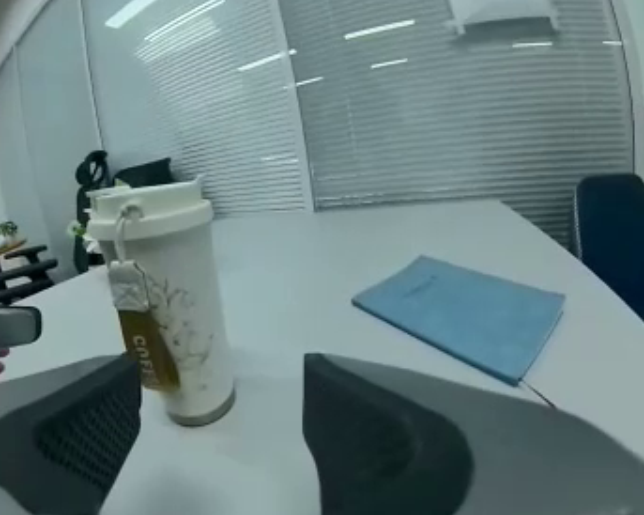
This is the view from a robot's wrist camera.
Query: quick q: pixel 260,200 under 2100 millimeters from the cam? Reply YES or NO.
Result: YES
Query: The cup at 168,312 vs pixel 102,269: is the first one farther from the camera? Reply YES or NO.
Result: NO
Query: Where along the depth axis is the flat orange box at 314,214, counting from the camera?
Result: I can't find the flat orange box in this picture.
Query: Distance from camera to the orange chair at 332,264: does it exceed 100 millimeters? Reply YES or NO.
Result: I'd need a view that shows the orange chair, and this one doesn't.
